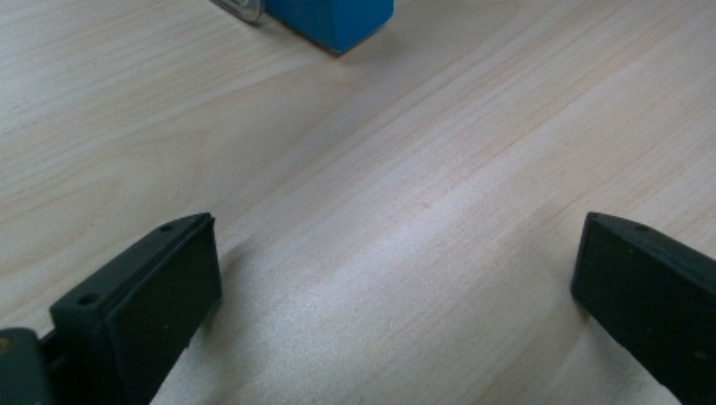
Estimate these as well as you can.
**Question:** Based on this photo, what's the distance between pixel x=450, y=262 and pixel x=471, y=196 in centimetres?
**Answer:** 2.3

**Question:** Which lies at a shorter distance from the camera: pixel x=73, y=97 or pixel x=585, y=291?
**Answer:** pixel x=585, y=291

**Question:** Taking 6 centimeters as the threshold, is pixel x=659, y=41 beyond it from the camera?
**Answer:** Yep

